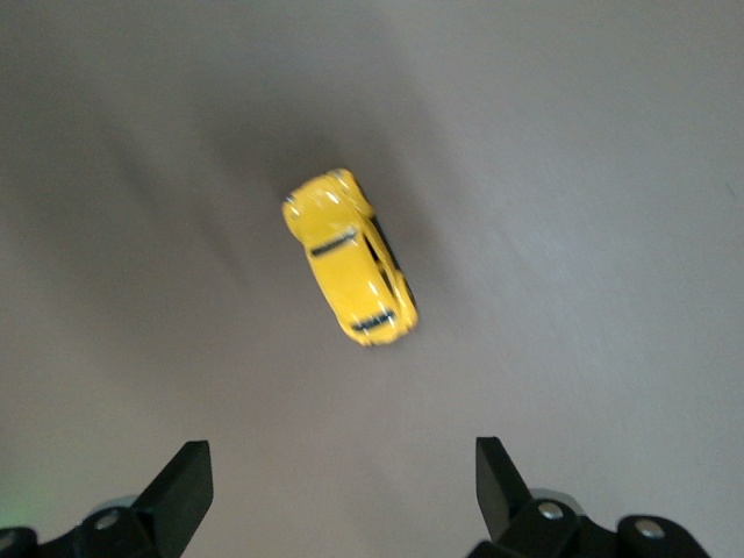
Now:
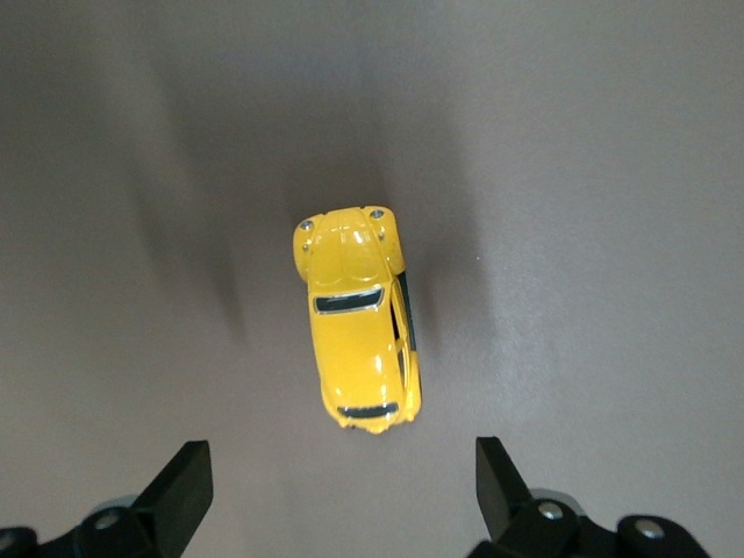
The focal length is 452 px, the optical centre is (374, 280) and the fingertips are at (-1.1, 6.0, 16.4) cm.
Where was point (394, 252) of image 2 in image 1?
[359, 200]
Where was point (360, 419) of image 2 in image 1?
[370, 330]
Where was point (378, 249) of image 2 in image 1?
[345, 201]
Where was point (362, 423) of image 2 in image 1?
[373, 334]
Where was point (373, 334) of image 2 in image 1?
[358, 263]
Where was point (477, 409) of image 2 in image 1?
[464, 306]
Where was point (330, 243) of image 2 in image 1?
[310, 208]
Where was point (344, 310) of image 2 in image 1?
[332, 252]
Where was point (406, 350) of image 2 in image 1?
[389, 270]
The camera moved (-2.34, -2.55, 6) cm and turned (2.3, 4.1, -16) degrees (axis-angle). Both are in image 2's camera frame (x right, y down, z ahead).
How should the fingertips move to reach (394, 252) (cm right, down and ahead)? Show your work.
Match in image 1: (359, 200)
Lens distortion: small
Without the rotation = (359, 200) rotated by (-2.3, -4.1, 16) degrees = (347, 213)
Shift in x = 347 − 394 = -47 px
Pixels from centre = 347 − 374 = -27 px
Depth = (focal length × move right − pixels from centre × move ahead) ÷ shift = (452 × (-2.34) − (-27) × 6) ÷ (-47) = (-1057.68 − (-162)) ÷ (-47) = -895.68 ÷ (-47) = 19.1 cm
Right of the camera = (x − centre x) × depth ÷ focal length = (394 − 374) × 19.1 ÷ 452 = 0.8 cm
Down from the camera = (y − centre y) × depth ÷ focal length = (252 − 280) × 19.1 ÷ 452 = -1.2 cm
From the fingertips = (right, down, depth) − fingertips = (0.8, -1.2, 19.1) − (-1.1, 6.0, 16.4) = (1.9, -7.2, 2.7) cm
Between the fingers? no
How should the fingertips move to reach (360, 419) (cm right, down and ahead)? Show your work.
Match in image 1: (370, 330)
Lens distortion: small
Without the rotation = (370, 330) rotated by (-2.3, -4.1, 16) degrees = (322, 341)
Shift in y = 341 − 419 = -78 px
Pixels from centre = 341 − 280 = 61 px
Depth = (focal length × move down − pixels from centre × move ahead) ÷ shift = (452 × (-2.55) − 61 × 6) ÷ (-78) = (-1152.6 − 366) ÷ (-78) = -1518.6 ÷ (-78) = 19.5 cm
Right of the camera = (x − centre x) × depth ÷ focal length = (360 − 374) × 19.5 ÷ 452 = -0.6 cm
Down from the camera = (y − centre y) × depth ÷ focal length = (419 − 280) × 19.5 ÷ 452 = 6.0 cm
From the fingertips = (right, down, depth) − fingertips = (-0.6, 6.0, 19.5) − (-1.1, 6.0, 16.4) = (0.5, 0.0, 3.1) cm
Between the fingers? no
